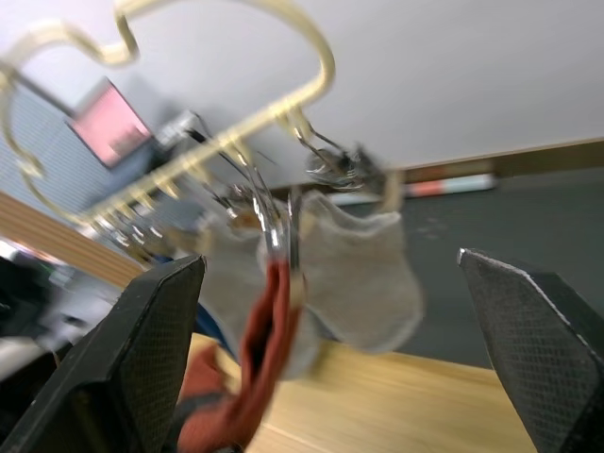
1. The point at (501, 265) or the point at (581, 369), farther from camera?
the point at (501, 265)
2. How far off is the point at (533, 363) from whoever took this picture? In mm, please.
71 millimeters
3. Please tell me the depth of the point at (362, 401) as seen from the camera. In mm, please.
337 millimeters
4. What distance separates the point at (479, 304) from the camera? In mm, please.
94 millimeters
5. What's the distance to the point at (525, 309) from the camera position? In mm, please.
76 millimeters
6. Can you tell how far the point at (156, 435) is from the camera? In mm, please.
72 millimeters
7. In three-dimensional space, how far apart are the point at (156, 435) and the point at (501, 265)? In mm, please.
83 millimeters
